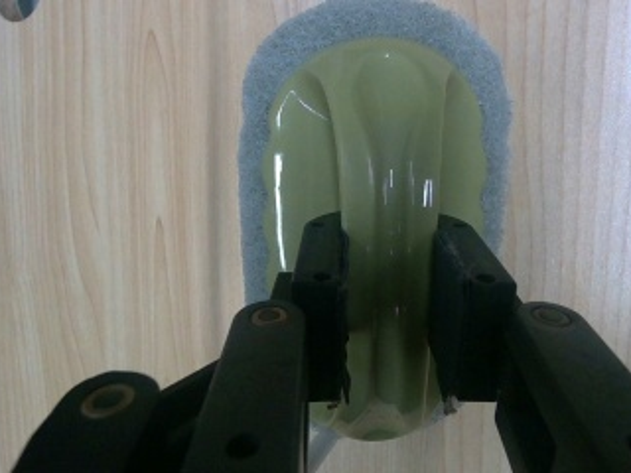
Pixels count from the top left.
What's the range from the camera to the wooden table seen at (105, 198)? 0.254m
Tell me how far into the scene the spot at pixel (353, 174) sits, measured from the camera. 0.096m
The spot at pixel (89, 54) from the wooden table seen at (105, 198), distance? 0.081m
